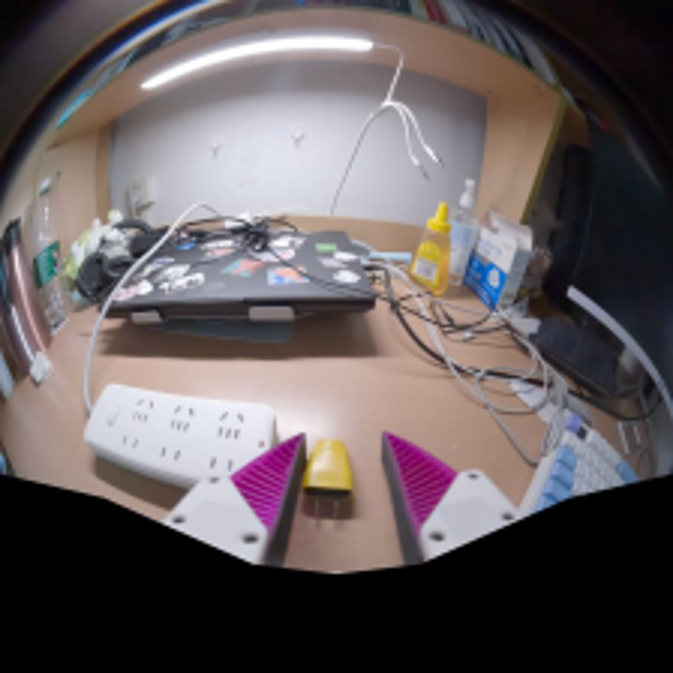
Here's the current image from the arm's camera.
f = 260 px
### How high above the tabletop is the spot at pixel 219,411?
Its height is 0.030 meters.

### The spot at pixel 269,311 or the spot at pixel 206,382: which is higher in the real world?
It's the spot at pixel 269,311.

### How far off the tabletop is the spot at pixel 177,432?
Its height is 0.030 meters.

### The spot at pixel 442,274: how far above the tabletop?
Its height is 0.040 meters.

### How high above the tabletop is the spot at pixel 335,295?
It's 0.059 meters up.

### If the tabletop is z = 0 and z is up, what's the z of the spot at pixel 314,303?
It's 0.053 meters up.

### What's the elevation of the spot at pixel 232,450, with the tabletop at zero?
It's 0.030 meters up.

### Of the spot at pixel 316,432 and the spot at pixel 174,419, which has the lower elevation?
It's the spot at pixel 316,432.

